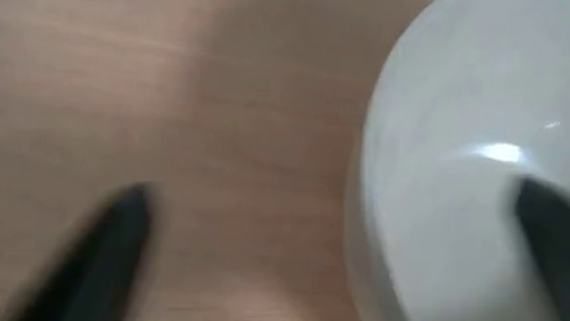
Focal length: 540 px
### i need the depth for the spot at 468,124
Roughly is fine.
Approximately 17 cm

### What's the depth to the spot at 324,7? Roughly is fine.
Approximately 19 cm

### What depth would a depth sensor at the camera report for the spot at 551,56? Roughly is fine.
Approximately 16 cm

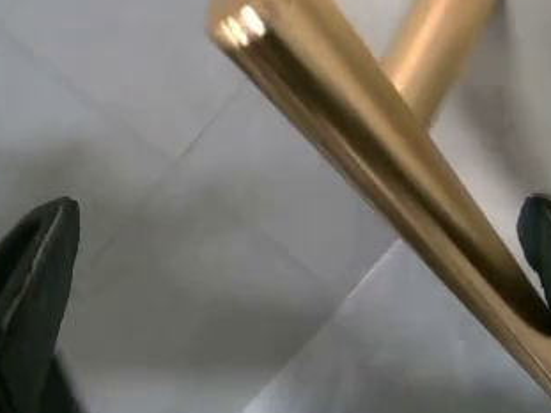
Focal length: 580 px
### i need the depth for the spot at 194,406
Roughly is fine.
Approximately 85 cm

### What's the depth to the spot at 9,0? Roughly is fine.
Approximately 49 cm

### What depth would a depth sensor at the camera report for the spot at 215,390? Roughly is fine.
Approximately 85 cm

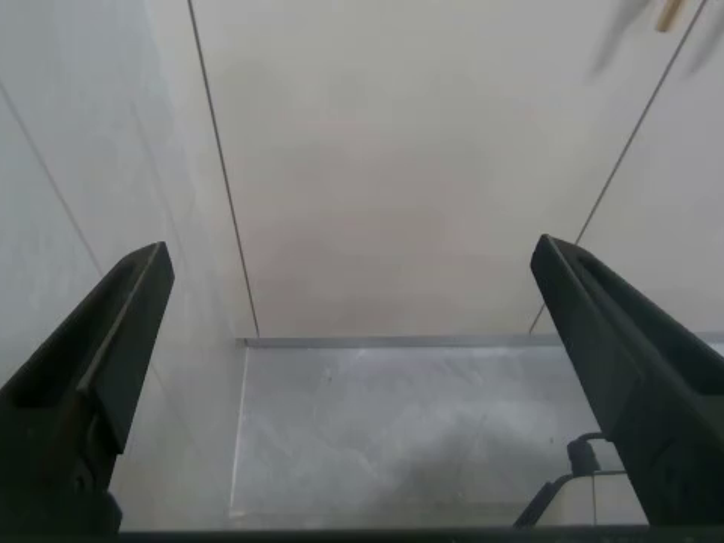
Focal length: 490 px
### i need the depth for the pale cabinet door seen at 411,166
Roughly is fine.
Approximately 48 cm

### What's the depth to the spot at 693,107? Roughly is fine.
Approximately 47 cm

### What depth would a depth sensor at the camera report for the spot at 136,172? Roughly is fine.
Approximately 31 cm

